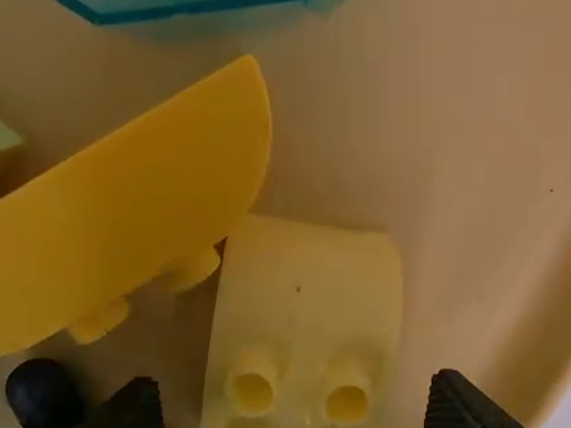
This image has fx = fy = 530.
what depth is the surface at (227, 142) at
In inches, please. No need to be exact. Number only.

3

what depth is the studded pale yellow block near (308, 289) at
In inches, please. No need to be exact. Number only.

4

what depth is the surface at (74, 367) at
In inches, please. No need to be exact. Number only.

4

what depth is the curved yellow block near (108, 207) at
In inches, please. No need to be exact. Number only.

3

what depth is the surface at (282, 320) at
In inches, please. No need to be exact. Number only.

4

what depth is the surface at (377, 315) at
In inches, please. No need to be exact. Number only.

4

